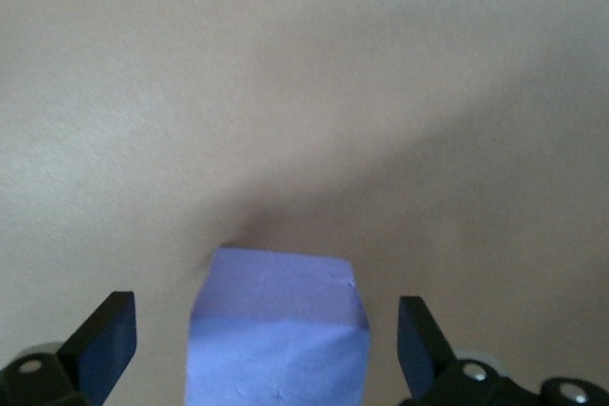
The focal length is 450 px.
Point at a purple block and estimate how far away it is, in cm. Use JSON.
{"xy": [277, 353], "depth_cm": 14.6}
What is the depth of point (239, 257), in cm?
19.1
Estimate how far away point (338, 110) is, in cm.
19.2
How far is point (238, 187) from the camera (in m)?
0.198
